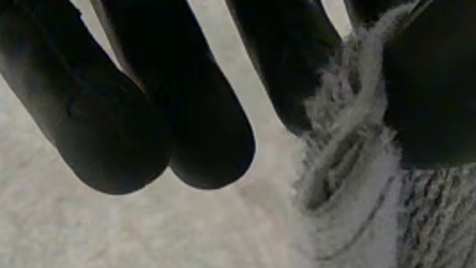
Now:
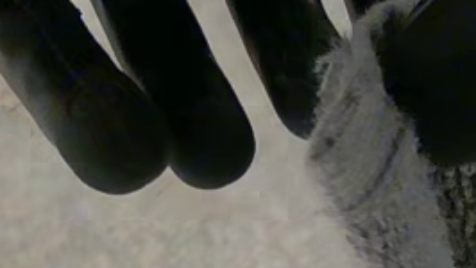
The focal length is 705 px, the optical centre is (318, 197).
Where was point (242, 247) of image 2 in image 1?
[95, 229]
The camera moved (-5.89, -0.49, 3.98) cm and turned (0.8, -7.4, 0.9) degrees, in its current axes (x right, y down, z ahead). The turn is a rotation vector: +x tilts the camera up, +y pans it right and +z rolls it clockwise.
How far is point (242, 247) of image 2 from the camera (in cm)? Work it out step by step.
Match in image 1: (95, 229)
Lens distortion: small
Corrected for the turn = (95, 229) rotated by (-0.8, 7.4, -0.9) degrees = (192, 240)
Parallax in x = 192 − 242 = -50 px
Pixels from centre = 192 − 318 = -126 px
Depth = (focal length × move right − pixels from centre × move ahead) ÷ parallax = (705 × (-5.89) − (-126) × 3.98) ÷ (-50) = (-4152.45 − (-501.48)) ÷ (-50) = -3650.97 ÷ (-50) = 73.0 cm
